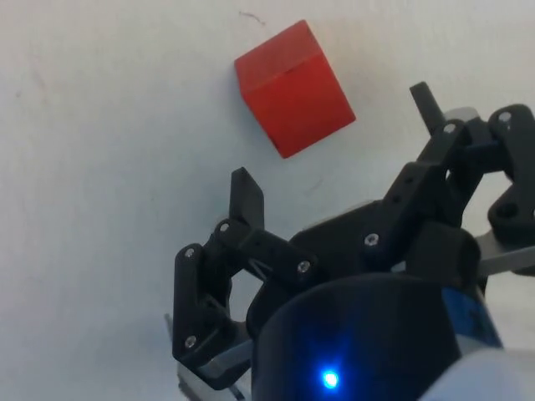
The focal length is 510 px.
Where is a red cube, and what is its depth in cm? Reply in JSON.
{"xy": [294, 88], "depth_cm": 27.0}
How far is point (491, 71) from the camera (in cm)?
33.8
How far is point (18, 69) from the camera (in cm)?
29.6
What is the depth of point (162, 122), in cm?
32.8
